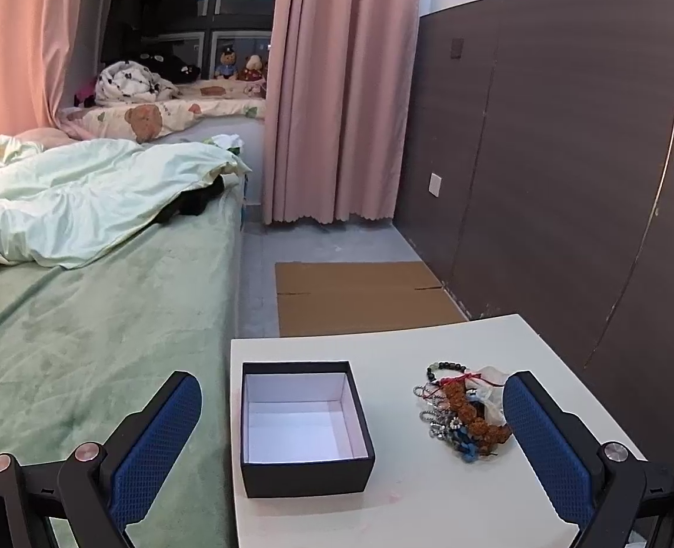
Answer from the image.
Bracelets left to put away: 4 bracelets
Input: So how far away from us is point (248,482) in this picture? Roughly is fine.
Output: around 25 cm
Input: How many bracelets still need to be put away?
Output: There are 4 bracelets left to put away.
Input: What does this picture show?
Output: It shows a bedroom with a green-covered bed and pink curtains, seen from behind a gripper reaching over a white table with an open box and a pile of beaded jewellery.
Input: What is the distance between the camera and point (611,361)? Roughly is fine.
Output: around 66 cm
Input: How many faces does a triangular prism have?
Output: A triangular prism has five faces.
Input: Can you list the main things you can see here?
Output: Bed, blanket, curtains, stuffed toys, table, open box, bracelets, cardboard
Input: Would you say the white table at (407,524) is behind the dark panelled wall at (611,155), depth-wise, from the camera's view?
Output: no
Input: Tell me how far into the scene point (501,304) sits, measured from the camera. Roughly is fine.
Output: around 112 cm
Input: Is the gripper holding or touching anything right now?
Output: The gripper's jaws are wide open and it isn't holding anything.
